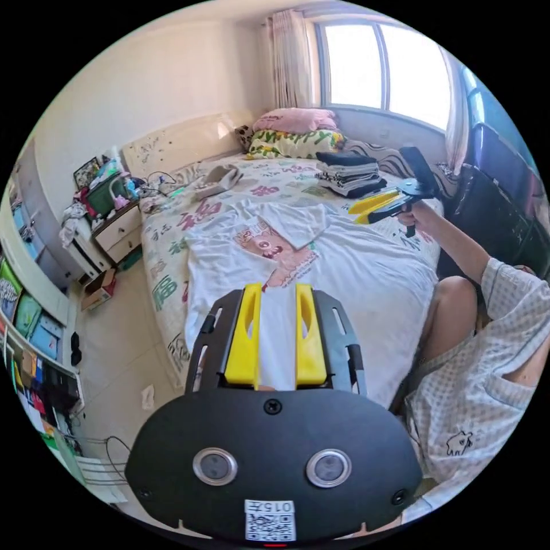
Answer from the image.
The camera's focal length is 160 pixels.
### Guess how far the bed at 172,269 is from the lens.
43.2 centimeters

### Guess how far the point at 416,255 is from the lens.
38.1 centimeters

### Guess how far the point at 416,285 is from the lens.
31.6 centimeters

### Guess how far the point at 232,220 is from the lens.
54.0 centimeters

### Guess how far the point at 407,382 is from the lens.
21.2 centimeters

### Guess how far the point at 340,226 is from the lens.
47.3 centimeters

